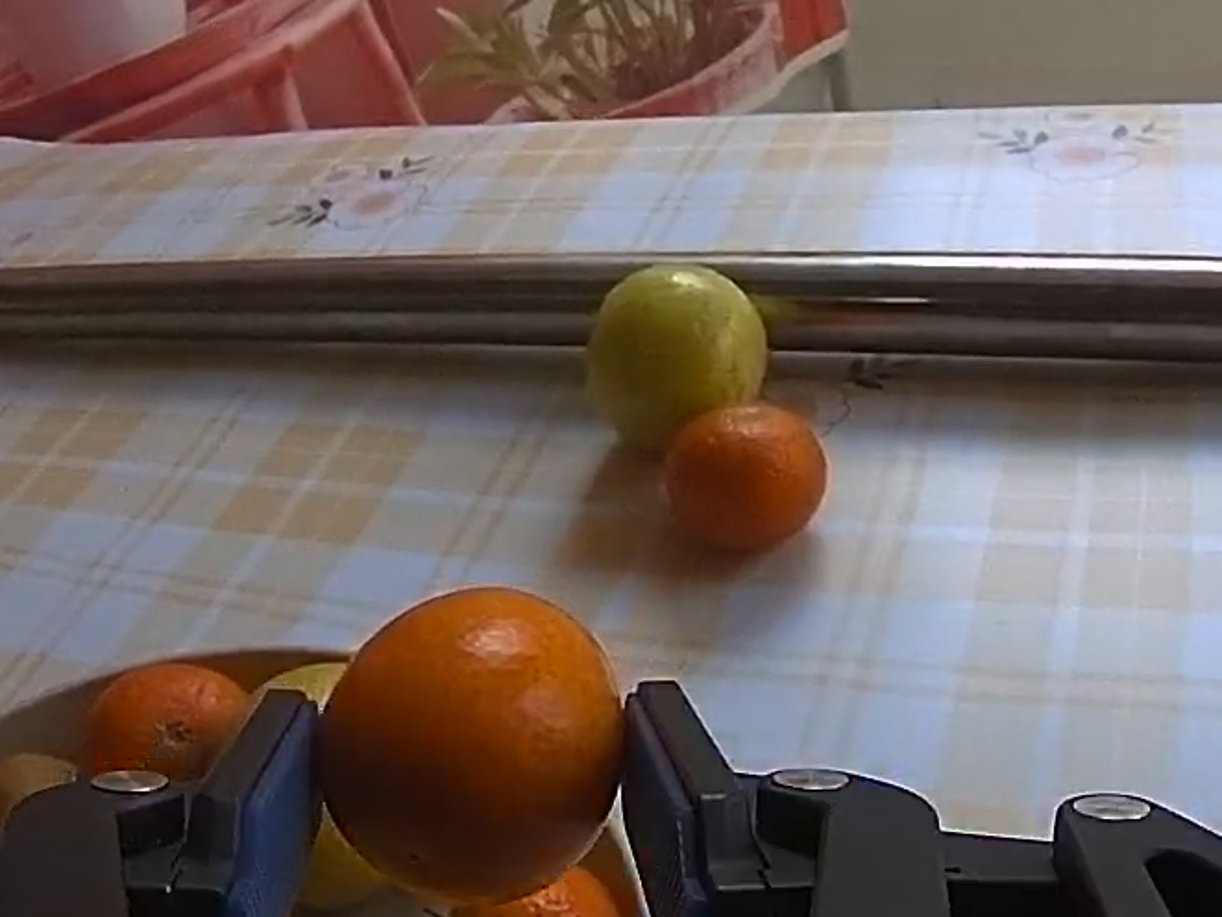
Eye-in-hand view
Is the small orange at column 744, row 474 more than 2 centimeters in width?
Yes.
I need the actual distance from the small orange at column 744, row 474 to the green-yellow fruit at column 679, row 354, not the on-screen one. Answer in a sentence.
It's about 4.1 centimeters.
